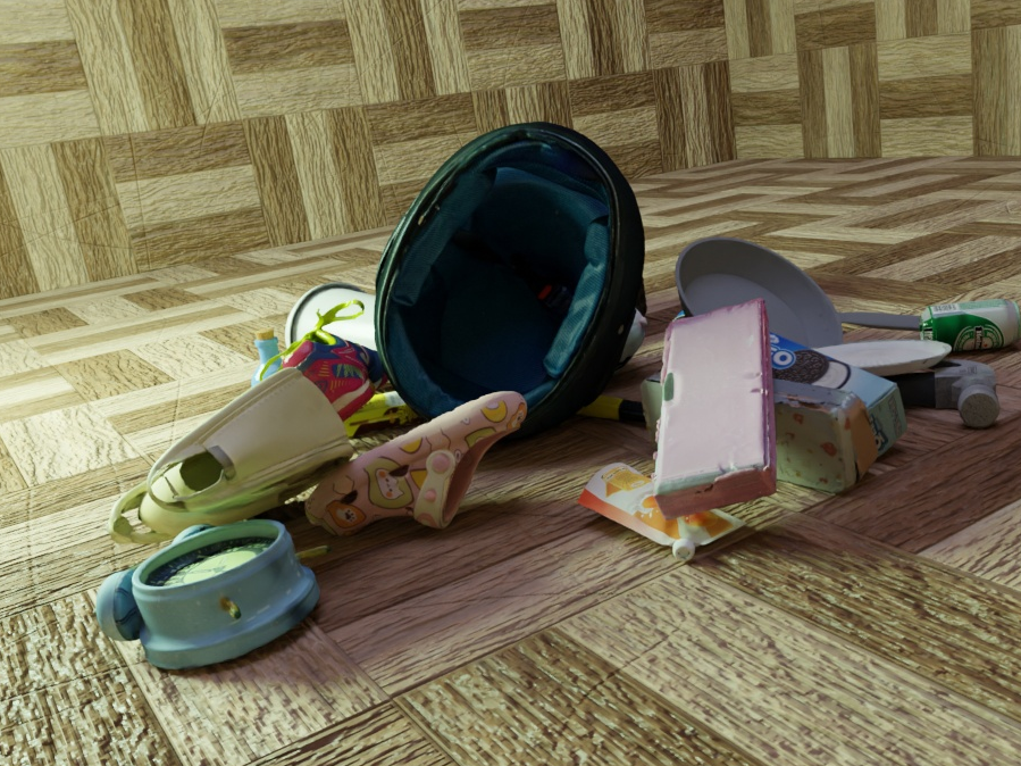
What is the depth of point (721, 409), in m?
0.80
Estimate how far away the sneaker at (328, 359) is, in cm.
102.3
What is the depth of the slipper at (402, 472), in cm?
84.5
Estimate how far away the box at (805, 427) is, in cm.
87.9
